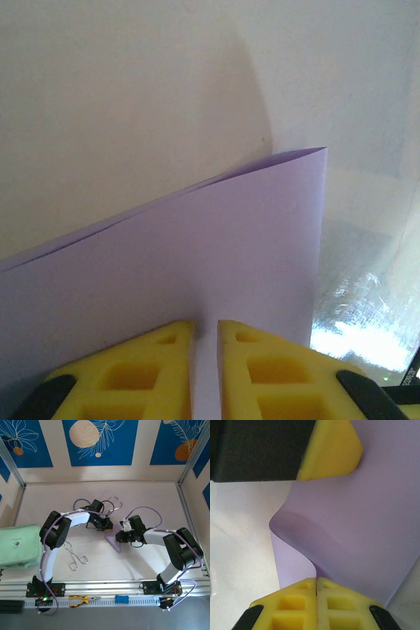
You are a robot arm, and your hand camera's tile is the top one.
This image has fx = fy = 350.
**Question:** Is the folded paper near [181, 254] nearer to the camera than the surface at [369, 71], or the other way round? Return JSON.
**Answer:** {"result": "folded paper near [181, 254]"}

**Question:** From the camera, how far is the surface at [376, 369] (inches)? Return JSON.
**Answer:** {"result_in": 11}

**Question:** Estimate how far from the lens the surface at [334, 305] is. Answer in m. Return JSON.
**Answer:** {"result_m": 0.17}

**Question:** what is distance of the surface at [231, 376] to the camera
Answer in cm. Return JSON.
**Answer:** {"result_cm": 6}

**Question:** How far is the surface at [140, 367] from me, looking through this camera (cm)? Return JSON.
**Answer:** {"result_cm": 7}

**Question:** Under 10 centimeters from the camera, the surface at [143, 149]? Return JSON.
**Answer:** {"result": true}

